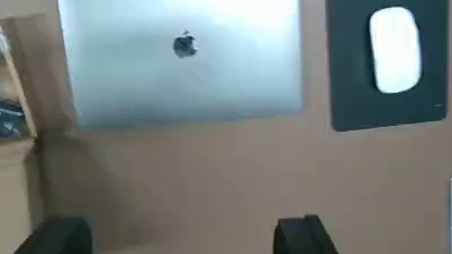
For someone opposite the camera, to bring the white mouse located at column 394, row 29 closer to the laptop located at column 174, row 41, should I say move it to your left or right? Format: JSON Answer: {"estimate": "right"}
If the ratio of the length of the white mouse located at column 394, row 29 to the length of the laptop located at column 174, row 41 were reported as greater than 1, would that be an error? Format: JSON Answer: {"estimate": "yes"}
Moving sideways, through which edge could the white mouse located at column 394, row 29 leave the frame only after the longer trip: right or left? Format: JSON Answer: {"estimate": "left"}
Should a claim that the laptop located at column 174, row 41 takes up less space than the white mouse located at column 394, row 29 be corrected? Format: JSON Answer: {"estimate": "yes"}
